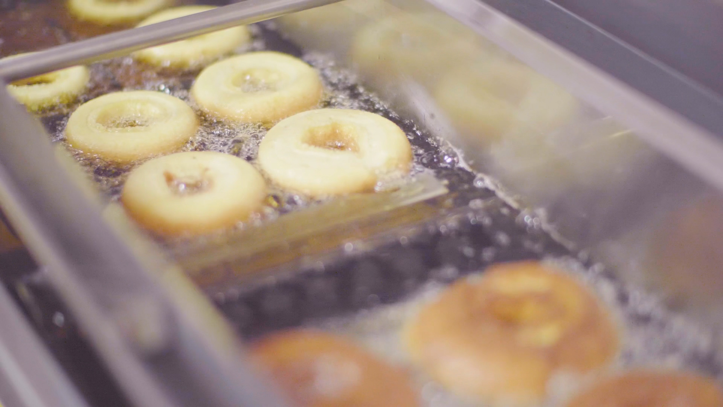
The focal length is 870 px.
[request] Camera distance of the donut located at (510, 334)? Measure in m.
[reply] about 0.346 metres
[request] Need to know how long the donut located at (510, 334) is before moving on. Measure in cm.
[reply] about 8.3 centimetres
